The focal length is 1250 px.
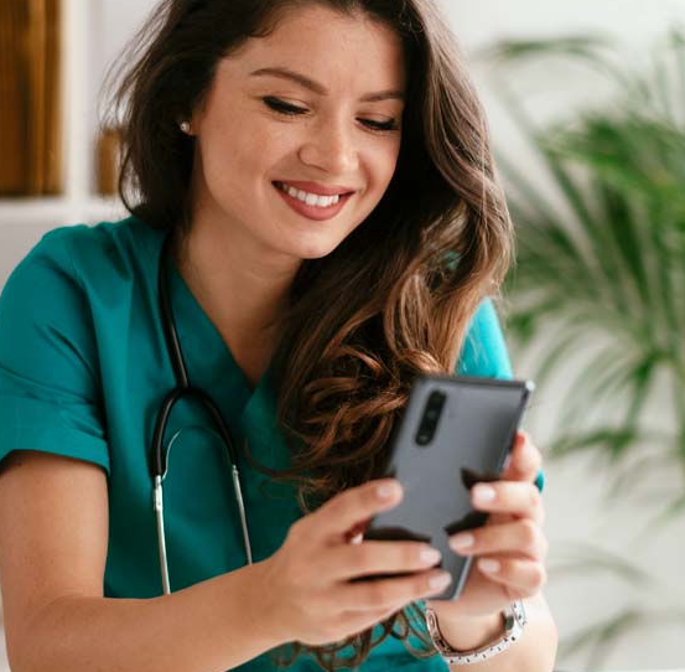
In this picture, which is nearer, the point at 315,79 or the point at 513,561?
the point at 513,561

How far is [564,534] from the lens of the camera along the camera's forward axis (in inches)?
106

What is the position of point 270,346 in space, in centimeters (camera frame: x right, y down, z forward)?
(-8, 1, 140)

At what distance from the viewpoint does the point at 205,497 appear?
1.30m

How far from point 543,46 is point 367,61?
1.42 metres

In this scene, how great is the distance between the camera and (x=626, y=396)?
2.63 metres

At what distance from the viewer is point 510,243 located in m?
1.41

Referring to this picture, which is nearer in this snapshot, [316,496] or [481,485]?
[481,485]

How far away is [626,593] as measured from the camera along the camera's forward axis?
2727 mm

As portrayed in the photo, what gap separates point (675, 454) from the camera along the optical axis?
2.61 metres

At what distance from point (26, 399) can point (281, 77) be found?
39cm

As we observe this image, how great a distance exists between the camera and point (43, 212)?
2.16 metres

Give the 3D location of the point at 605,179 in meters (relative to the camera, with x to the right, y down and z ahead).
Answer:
(0.51, -0.30, 2.43)

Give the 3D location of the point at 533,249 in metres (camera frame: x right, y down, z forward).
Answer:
(0.38, -0.17, 2.51)

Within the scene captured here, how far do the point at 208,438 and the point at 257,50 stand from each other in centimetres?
40

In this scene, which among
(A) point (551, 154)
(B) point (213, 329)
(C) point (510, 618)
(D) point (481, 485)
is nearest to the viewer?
(D) point (481, 485)

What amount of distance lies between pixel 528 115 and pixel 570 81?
115 mm

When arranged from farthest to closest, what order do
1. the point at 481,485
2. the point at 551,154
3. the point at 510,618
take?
the point at 551,154, the point at 510,618, the point at 481,485

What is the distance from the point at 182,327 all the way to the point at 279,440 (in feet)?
0.54

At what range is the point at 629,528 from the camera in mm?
2696

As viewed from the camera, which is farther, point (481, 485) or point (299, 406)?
point (299, 406)

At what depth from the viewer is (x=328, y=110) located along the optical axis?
1199 mm

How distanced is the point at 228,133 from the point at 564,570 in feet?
5.60
